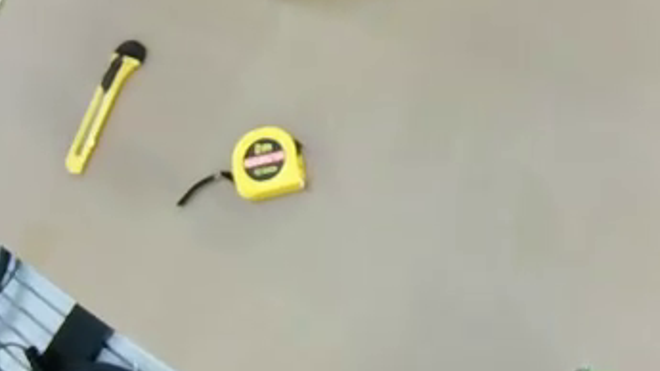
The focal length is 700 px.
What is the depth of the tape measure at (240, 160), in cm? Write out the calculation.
Physical size ≈ 5.3 cm
Opposite edges: (239, 138), (243, 197)
Size in pixels = sqrt((243 - 239)^2 + (197 - 138)^2) = 59 px
Distance = focal length * physical size / size in pixels = 700 * 5.3 / 59 = 62.9 cm
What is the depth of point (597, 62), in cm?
55.5
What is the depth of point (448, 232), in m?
0.553
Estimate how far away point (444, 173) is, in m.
0.565
